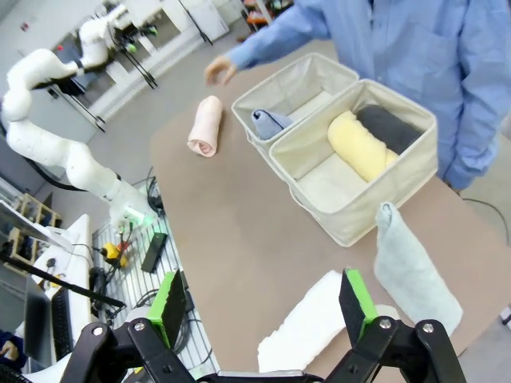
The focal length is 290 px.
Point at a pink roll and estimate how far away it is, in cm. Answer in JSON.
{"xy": [203, 137], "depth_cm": 84.7}
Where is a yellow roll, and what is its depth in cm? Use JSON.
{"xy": [368, 155], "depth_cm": 54.5}
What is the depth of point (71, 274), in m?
1.006
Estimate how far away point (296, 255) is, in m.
0.588
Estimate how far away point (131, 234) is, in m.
1.069
